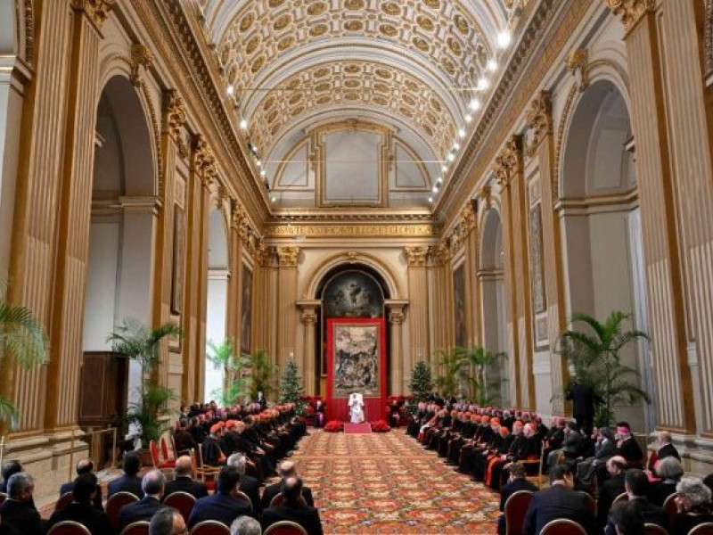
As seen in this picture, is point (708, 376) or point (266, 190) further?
point (266, 190)

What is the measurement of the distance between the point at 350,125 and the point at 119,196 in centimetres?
1640

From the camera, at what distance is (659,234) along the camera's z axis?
8547 mm

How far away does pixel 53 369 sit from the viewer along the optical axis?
7969 mm

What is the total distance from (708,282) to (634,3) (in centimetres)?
395

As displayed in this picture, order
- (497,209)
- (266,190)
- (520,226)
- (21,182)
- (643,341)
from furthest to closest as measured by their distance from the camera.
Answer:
(266,190) > (497,209) > (520,226) > (643,341) > (21,182)

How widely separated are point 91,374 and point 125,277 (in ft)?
6.88

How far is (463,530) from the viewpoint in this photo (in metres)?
7.11

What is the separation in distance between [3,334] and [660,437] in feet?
20.0

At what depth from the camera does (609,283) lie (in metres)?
12.2

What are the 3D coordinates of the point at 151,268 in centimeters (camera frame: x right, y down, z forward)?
(-361, 2, 1216)

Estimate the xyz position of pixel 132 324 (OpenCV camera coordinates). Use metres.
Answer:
(-3.82, 0.97, 11.73)

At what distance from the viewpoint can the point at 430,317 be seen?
2689 cm

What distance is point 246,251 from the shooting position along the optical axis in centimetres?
2330

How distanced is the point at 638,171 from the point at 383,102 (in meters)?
17.8

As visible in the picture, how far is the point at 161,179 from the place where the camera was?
1252 centimetres

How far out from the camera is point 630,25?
9.17 meters

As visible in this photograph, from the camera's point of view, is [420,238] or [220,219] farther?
[420,238]

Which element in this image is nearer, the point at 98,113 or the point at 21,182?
the point at 21,182

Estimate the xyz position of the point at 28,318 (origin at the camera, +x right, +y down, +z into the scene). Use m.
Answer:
(-2.76, 0.43, 5.79)

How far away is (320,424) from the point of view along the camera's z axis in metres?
24.3

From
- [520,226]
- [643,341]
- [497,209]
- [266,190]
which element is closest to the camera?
[643,341]

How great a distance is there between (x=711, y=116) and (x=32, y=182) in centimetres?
739
